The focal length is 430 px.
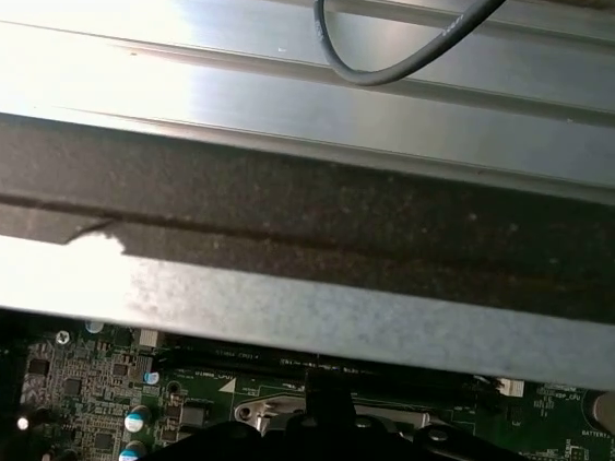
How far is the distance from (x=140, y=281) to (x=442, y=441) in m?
0.08

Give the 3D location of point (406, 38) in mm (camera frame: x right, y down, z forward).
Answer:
(52, -99, 228)

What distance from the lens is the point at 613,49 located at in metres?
0.23

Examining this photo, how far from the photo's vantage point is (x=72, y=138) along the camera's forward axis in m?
0.04

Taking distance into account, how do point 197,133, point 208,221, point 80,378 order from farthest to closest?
1. point 197,133
2. point 80,378
3. point 208,221

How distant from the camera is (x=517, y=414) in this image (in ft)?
0.63

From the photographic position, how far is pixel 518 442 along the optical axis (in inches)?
7.52

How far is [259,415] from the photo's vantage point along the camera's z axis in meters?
0.18

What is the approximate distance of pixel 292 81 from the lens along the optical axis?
22.3cm

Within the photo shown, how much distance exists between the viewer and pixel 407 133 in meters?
0.22

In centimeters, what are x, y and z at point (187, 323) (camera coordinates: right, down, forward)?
(-1.2, 0.9, 4.2)

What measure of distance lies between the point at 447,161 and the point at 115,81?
0.569 feet

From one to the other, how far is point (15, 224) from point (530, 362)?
53 millimetres

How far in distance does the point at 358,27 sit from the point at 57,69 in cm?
15.5

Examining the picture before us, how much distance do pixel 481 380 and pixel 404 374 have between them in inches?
1.31

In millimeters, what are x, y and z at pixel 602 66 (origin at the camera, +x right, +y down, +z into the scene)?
(155, -86, 230)

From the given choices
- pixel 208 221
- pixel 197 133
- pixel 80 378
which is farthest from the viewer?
pixel 197 133

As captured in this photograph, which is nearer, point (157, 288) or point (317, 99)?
point (157, 288)

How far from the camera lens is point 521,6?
0.23m

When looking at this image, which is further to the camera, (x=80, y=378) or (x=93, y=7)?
(x=93, y=7)

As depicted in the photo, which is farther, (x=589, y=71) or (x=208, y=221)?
(x=589, y=71)

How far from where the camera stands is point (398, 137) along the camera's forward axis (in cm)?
22.2
